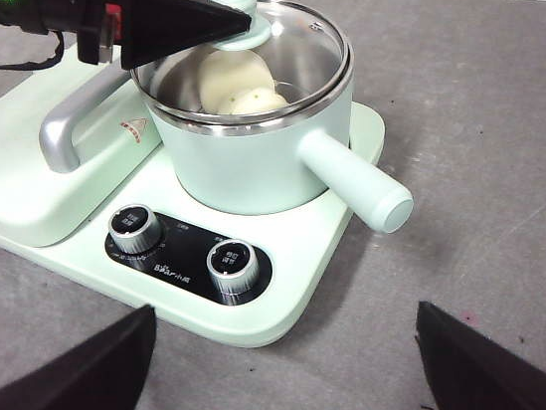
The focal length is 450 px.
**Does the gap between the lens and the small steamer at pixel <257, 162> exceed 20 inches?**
No.

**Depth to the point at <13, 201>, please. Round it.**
The estimated depth of the point at <13, 201> from the camera is 13 inches.

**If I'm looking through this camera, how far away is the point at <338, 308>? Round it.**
The distance from the camera to the point at <338, 308> is 14 inches.

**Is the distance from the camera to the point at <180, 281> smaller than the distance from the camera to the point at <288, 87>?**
Yes.

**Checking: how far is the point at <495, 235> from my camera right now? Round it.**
Seen from the camera, the point at <495, 235> lies at a depth of 15 inches.

